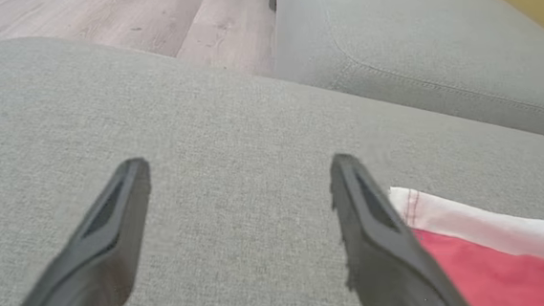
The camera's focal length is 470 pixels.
which is nearer, the surface at (383, 148) or the surface at (228, 296)
Answer:
the surface at (228, 296)
i need the depth for the surface at (130, 246)
Answer:
roughly 0.085 meters
How much distance separates the camera from the surface at (158, 232)?
Answer:
roughly 0.248 meters
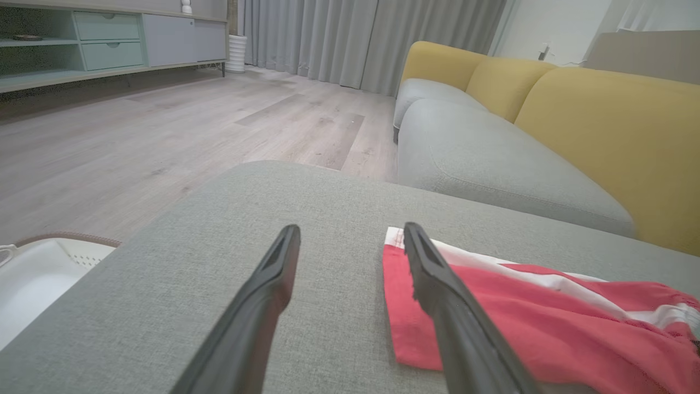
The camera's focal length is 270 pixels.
which is nearer, the surface at (368, 355) or the surface at (286, 15)
Answer:
the surface at (368, 355)
i need the depth for the surface at (85, 64)
Answer:
roughly 1.353 meters
How much distance separates the camera from the surface at (328, 99)?
Answer:
roughly 2.649 meters
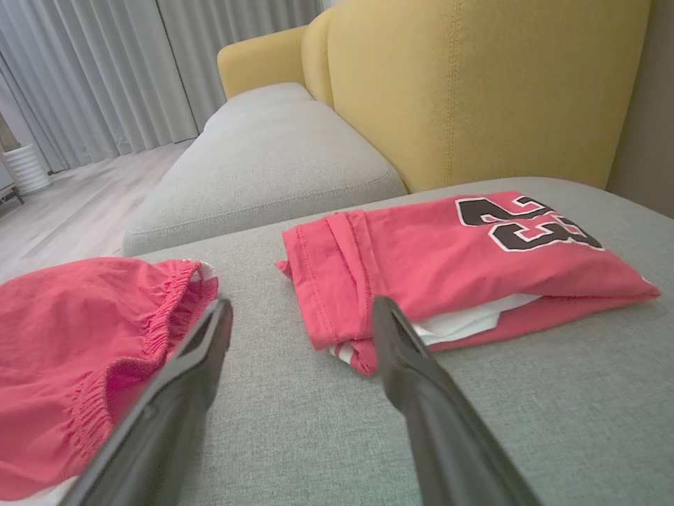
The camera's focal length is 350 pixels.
which is nearer, the surface at (23, 128) or the surface at (97, 386)
Answer:
the surface at (97, 386)
i need the depth for the surface at (361, 171)
Answer:
roughly 0.665 meters
How much distance separates the camera from the surface at (463, 481)?
Answer:
roughly 0.056 meters
